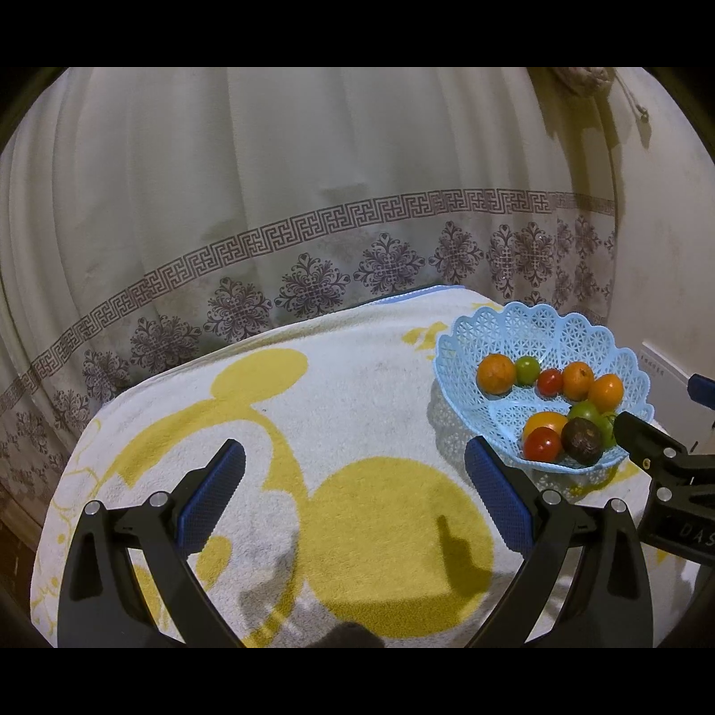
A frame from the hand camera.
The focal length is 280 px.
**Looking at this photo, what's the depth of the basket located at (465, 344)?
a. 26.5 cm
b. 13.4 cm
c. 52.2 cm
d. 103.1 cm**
a. 26.5 cm

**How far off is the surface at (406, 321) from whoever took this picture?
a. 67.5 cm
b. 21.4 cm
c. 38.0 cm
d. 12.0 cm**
c. 38.0 cm

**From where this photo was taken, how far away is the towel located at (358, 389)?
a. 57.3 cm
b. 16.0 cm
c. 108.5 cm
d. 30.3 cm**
d. 30.3 cm

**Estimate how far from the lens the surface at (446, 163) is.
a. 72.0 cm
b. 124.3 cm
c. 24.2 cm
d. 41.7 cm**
d. 41.7 cm

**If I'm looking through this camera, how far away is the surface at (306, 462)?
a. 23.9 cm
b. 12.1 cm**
a. 23.9 cm

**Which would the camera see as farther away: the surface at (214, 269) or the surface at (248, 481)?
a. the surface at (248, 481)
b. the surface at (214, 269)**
b. the surface at (214, 269)

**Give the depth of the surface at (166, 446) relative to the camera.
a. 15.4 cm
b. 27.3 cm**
b. 27.3 cm

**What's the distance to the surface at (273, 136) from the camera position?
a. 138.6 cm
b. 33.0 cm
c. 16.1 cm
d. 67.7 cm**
b. 33.0 cm

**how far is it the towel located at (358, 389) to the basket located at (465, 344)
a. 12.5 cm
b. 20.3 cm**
a. 12.5 cm

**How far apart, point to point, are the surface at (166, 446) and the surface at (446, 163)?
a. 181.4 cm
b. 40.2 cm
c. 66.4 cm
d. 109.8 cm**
c. 66.4 cm

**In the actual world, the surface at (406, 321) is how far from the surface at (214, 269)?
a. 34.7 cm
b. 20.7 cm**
a. 34.7 cm

